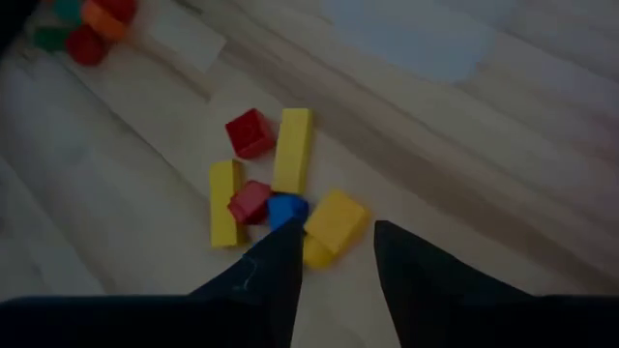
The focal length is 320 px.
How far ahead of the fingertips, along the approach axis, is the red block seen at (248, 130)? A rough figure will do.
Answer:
7 inches.
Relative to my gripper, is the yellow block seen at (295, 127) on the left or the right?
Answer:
Left.
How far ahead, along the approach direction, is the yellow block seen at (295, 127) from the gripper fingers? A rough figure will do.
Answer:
7 inches.
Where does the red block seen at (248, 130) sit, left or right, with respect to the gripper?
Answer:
Left.
